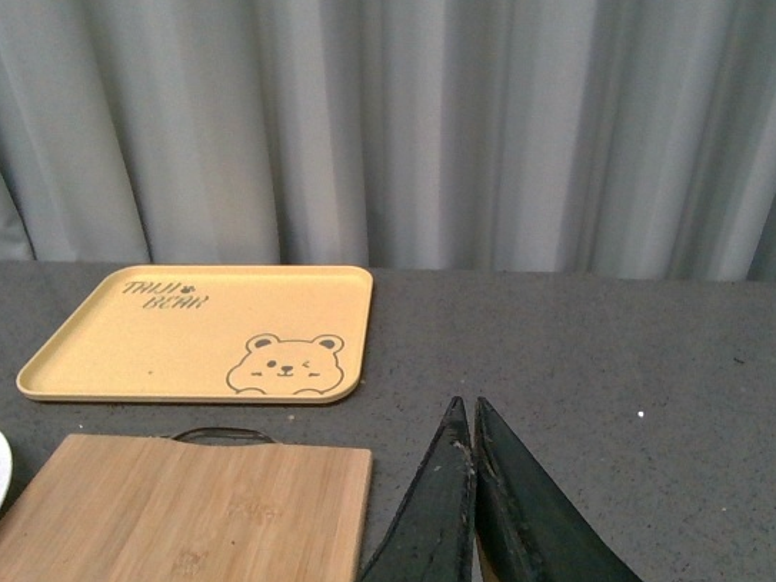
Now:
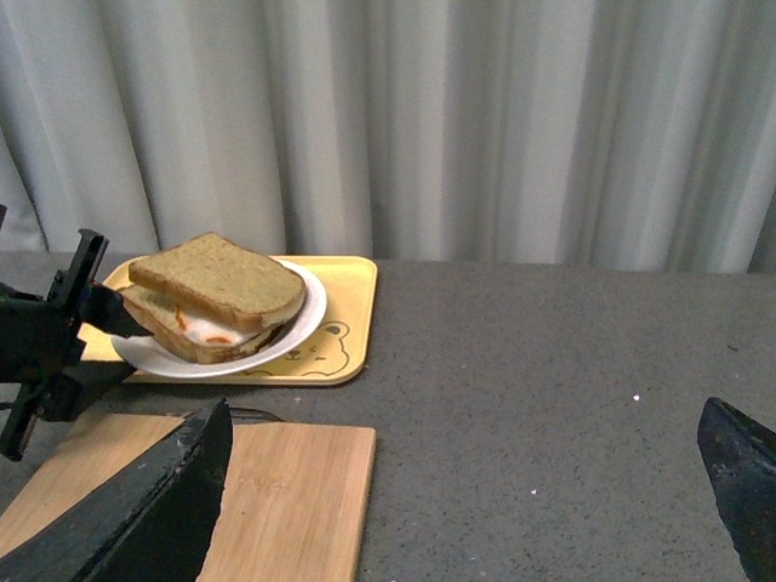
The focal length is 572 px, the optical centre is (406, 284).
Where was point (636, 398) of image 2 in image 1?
[641, 414]
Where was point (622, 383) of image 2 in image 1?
[626, 399]
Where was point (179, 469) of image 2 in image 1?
on the gripper
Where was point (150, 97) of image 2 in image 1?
[139, 103]
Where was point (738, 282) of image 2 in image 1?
[742, 290]
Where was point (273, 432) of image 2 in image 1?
[265, 455]
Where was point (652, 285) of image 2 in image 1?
[654, 294]
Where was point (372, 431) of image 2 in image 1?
[367, 452]
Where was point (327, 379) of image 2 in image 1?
[322, 397]
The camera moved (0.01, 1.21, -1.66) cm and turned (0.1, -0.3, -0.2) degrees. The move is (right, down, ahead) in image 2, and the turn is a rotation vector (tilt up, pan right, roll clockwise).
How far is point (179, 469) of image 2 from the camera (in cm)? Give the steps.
In image 1: it moves with the camera, so can't triangulate
Estimated depth: about 8.0 cm
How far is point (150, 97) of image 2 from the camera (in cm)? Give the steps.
In image 1: (139, 103)
Lens distortion: small
Corrected for the turn = (139, 103) rotated by (-0.1, 0.3, 0.2) degrees = (143, 104)
Shift in x = 143 - 150 = -7 px, too small to triangulate
Estimated depth: about 63.5 cm
